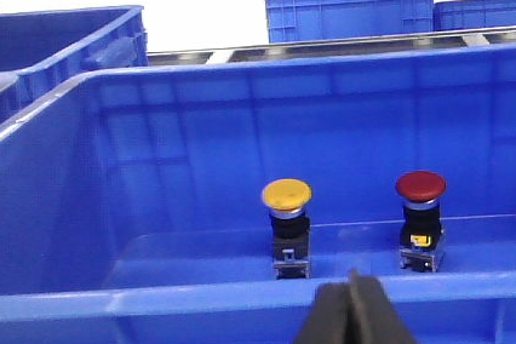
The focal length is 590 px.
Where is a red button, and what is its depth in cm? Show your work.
Location: (420, 185)
Opposite edges: (396, 187), (446, 187)
Apparent span = 446 - 396 = 50 px
Physical span ≈ 3.8 cm
Depth = focal length · physical span / apparent span = 590 · 3.8 / 50 = 44.8 cm
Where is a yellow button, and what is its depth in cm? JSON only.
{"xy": [287, 195], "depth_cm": 46.5}
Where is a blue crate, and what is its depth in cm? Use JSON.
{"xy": [137, 303], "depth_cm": 21.5}
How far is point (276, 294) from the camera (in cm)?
21.4
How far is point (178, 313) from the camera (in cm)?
21.1
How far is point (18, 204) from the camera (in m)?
0.389
